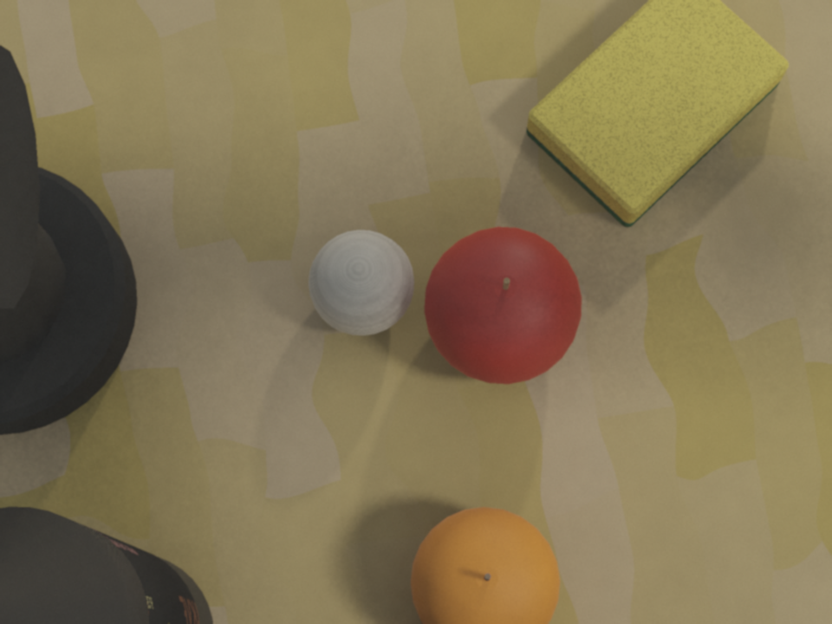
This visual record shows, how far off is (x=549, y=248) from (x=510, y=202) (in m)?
0.066

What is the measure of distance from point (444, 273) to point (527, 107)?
11.8 centimetres

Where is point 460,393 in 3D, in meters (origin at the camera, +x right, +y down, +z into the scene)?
(0.021, 0.037, 0.676)

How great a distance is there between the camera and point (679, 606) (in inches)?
25.63

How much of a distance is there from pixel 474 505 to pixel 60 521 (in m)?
0.236

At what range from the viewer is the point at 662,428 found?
0.670 metres

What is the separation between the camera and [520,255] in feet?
2.057

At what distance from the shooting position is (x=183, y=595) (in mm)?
591

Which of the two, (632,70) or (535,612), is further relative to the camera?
(632,70)

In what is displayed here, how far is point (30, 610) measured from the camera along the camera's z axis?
429mm

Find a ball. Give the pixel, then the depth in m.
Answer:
(361,282), 0.640 m

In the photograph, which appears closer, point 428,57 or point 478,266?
point 478,266

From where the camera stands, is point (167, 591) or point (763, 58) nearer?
point (167, 591)

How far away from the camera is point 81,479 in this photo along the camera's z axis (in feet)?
2.195

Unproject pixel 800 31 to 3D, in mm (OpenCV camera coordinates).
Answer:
(187, -137, 716)

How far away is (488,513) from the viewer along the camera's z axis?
2.029 feet

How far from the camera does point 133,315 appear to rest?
67.9 centimetres

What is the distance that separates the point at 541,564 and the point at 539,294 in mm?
113
